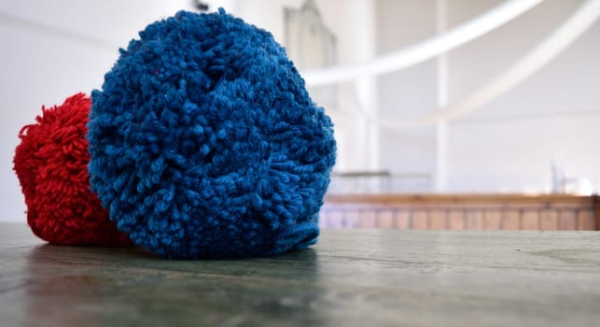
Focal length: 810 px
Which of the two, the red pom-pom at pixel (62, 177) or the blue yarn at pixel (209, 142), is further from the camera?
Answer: red pom-pom
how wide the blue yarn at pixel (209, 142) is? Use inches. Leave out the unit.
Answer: 4.0
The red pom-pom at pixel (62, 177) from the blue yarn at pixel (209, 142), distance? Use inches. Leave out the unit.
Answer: 3.6
